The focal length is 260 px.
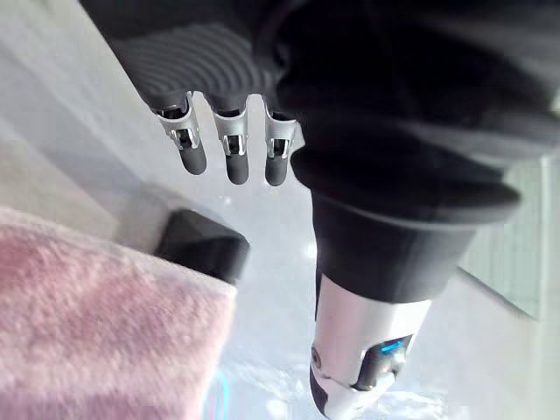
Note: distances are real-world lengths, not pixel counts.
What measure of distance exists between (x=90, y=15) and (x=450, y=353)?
1.993ft

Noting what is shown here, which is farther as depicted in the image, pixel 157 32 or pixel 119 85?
pixel 119 85

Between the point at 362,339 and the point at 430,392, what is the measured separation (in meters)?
0.480

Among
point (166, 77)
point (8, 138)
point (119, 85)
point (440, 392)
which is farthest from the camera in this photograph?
point (440, 392)

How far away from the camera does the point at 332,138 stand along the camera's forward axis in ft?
0.199

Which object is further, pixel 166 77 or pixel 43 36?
pixel 43 36

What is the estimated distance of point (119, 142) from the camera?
26.0 cm

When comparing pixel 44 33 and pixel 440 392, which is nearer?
pixel 44 33

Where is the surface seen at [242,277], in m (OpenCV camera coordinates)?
(-0.053, 0.071, 0.310)

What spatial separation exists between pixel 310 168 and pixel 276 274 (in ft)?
0.943

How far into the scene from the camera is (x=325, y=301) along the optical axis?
104mm

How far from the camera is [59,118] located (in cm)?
23.7

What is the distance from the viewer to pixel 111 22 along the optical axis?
0.081 m

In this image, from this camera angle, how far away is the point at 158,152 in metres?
0.279

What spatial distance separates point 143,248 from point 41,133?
13.0cm

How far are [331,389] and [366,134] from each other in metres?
0.135

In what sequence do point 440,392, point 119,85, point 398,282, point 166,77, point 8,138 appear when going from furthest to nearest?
point 440,392
point 119,85
point 8,138
point 166,77
point 398,282

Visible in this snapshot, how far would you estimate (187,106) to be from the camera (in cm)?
16.1

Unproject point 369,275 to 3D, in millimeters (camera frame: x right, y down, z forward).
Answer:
(24, 17, 78)

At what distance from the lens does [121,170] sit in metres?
0.257

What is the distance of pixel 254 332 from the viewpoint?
0.311 m

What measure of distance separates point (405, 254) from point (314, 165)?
31 mm

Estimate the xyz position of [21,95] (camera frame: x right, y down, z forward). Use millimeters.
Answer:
(-229, -104, 224)
